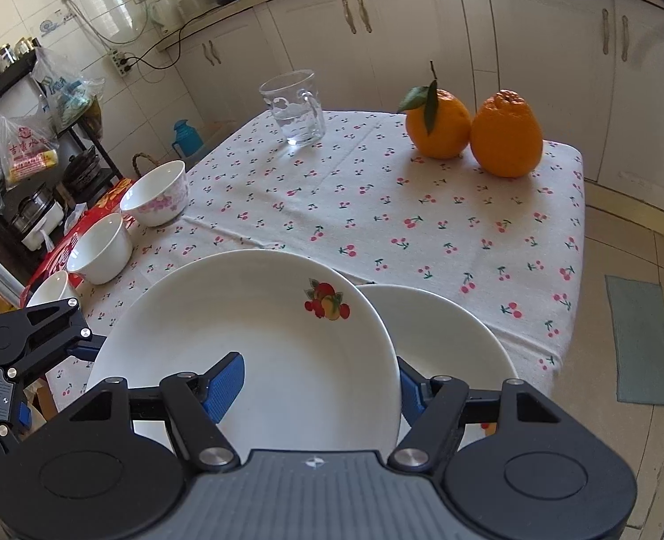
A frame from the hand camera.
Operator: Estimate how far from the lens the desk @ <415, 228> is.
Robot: 11.6 in
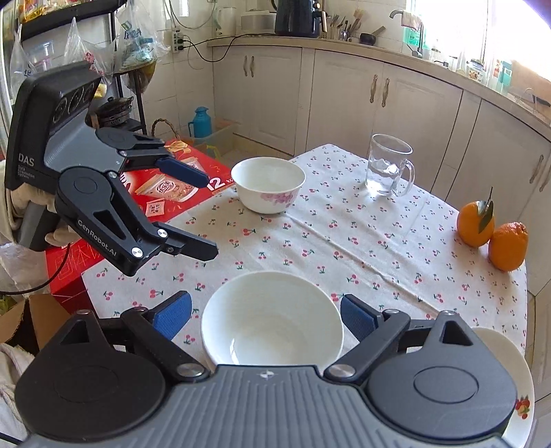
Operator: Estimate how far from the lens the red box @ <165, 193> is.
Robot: 18.5 in
